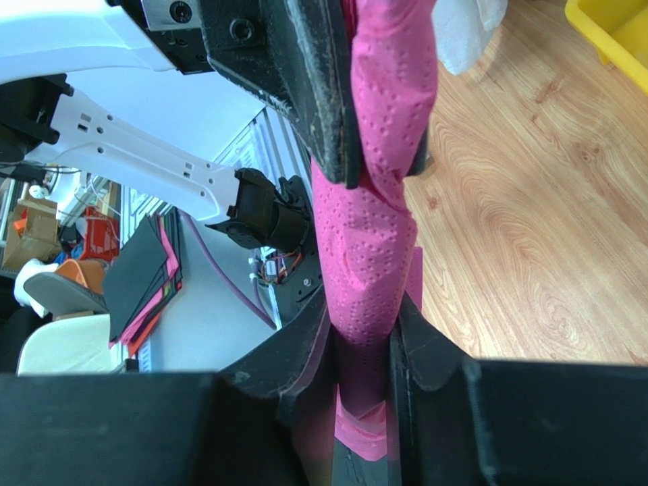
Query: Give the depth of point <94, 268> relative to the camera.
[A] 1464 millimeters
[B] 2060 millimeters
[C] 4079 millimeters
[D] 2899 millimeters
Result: D
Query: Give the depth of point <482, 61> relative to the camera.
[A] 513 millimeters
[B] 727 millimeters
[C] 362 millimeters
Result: A
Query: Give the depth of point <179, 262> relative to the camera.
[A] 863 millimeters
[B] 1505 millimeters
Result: A
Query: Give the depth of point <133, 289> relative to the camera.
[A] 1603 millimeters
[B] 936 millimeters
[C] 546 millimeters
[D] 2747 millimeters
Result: B
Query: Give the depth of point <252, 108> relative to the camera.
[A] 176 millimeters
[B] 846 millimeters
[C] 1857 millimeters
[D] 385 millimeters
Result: B
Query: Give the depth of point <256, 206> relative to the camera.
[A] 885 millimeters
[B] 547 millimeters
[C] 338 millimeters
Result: B
